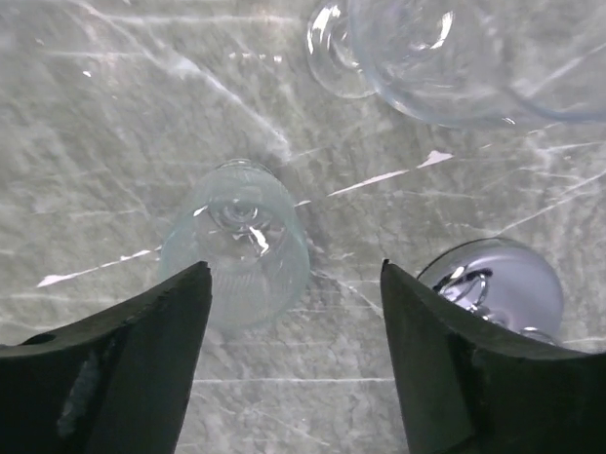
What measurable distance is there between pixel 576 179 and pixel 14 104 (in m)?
0.415

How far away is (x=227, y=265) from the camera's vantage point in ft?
0.978

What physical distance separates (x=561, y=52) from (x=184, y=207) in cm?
29.5

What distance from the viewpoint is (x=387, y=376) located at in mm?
364

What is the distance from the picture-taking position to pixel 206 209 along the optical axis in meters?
0.279

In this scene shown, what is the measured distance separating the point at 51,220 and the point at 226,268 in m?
0.127

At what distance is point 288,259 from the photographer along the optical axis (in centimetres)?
30.3

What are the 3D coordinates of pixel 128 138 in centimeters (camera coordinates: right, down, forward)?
(-11.7, -5.9, 25.7)

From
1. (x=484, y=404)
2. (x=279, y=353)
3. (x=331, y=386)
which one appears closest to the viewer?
(x=484, y=404)

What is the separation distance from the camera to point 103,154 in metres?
0.259

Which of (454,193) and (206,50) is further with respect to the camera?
(454,193)

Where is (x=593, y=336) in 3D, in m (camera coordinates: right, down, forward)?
(0.293, 0.111, 0.379)

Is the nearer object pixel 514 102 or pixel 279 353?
pixel 514 102

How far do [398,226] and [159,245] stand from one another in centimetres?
18.5

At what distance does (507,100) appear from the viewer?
0.915ft

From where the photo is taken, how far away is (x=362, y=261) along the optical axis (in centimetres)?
31.4

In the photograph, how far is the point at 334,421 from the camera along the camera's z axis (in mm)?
376

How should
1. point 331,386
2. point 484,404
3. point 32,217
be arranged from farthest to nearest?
point 331,386 > point 32,217 > point 484,404

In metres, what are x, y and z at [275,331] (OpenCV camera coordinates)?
(-0.023, 0.089, 0.329)

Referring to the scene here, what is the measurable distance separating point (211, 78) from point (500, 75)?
0.668 feet

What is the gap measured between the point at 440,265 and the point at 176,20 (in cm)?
26.4

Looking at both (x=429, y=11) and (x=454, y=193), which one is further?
(x=454, y=193)

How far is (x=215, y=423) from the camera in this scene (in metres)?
0.358
